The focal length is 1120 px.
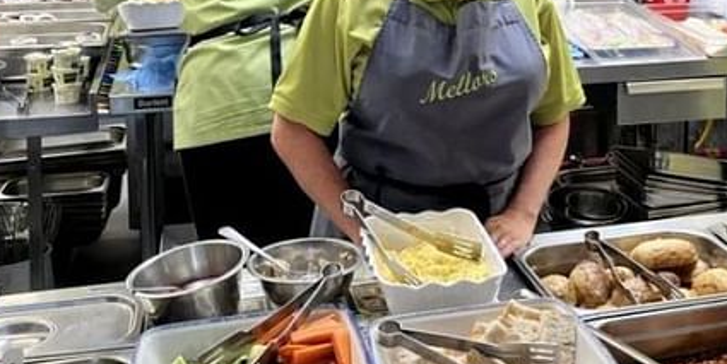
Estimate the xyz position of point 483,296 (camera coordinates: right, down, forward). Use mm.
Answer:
(142, 135, 1338)

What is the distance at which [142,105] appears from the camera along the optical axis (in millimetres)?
2573

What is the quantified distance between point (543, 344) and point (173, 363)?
0.39 m

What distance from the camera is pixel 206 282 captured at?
1.34 m

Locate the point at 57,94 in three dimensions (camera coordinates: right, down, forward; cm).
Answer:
(-72, -21, 264)

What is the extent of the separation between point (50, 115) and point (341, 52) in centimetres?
113

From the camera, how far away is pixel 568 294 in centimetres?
149

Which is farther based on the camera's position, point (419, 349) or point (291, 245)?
point (291, 245)

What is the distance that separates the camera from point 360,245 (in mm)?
1532

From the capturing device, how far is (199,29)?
243 centimetres

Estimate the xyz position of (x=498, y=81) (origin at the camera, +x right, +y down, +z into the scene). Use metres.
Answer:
(0.20, -0.15, 1.65)

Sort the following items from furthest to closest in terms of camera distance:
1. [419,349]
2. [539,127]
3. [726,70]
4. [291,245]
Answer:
1. [726,70]
2. [539,127]
3. [291,245]
4. [419,349]

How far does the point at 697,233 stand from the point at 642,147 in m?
1.89

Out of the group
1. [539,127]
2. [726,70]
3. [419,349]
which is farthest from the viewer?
[726,70]

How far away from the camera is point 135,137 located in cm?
297

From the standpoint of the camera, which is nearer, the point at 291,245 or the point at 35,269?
the point at 291,245

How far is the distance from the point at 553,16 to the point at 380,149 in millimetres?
343

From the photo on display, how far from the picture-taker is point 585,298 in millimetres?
1464

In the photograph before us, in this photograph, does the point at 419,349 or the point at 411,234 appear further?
the point at 411,234

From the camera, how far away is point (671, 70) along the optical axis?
2860 mm

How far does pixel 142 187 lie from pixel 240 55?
2.39ft

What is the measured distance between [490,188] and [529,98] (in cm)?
15

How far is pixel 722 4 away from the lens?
324 cm
